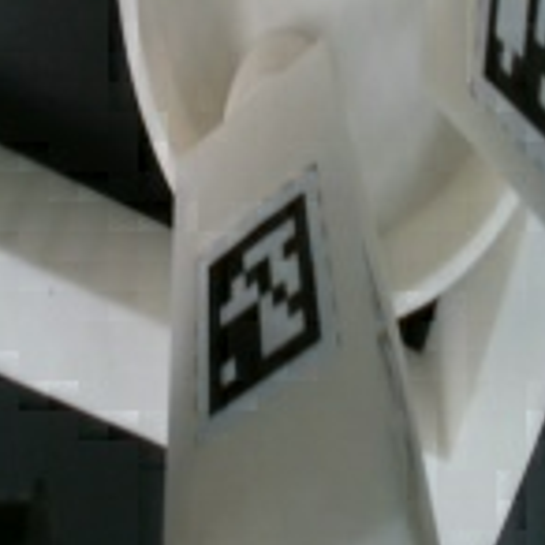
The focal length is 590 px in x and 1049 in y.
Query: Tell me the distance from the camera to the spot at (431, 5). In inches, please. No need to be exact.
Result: 5 in
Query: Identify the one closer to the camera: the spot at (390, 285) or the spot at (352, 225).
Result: The spot at (352, 225)
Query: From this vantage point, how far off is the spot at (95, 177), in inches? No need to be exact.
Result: 7 in
